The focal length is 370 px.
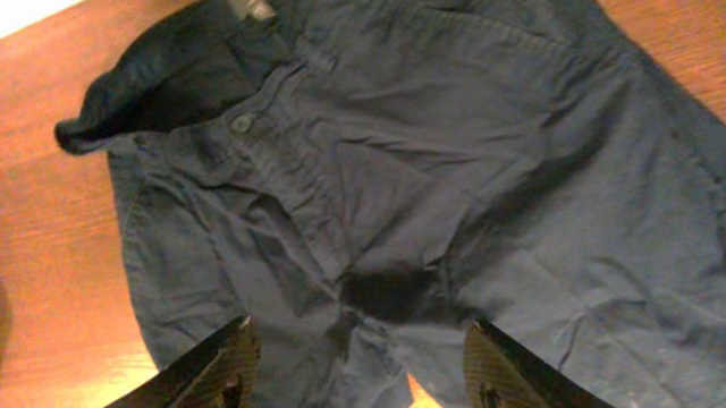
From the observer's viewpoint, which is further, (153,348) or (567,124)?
(153,348)

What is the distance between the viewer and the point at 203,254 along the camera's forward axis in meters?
0.38

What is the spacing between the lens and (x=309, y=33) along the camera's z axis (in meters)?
0.33

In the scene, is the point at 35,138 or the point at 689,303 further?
the point at 35,138

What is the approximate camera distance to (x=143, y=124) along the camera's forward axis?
1.268 feet

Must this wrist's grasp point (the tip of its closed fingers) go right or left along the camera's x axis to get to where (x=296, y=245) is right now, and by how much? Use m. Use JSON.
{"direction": "left", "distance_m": 0.060}

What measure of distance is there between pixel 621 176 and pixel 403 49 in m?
0.20

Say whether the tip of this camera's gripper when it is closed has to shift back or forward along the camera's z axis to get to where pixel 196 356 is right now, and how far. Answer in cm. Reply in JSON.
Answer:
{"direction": "back", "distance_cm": 2.5}

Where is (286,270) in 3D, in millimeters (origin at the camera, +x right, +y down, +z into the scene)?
(-71, 66, 356)

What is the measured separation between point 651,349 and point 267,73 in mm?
393

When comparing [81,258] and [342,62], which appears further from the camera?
[81,258]

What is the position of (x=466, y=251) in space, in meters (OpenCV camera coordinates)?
(0.090, 0.041, 0.308)

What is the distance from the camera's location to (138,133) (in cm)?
38.1

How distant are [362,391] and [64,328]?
38.4 cm

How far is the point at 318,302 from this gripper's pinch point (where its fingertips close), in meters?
0.27

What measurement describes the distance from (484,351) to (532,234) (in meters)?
0.24

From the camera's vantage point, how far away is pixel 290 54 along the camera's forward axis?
0.34 m

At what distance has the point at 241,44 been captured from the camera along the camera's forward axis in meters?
0.35

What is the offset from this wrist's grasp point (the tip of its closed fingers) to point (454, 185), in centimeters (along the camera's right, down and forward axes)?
(7.9, -4.9, 21.2)

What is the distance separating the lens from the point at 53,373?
461 mm

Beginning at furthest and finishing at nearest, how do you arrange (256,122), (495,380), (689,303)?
1. (256,122)
2. (689,303)
3. (495,380)

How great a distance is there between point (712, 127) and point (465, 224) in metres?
0.18

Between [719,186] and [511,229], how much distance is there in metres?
0.14

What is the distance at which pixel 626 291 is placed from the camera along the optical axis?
277 millimetres

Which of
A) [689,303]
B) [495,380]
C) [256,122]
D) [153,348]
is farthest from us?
[153,348]

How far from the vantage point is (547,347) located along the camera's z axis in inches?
11.66

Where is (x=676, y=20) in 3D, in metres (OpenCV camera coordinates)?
(0.222, -0.128, 0.256)
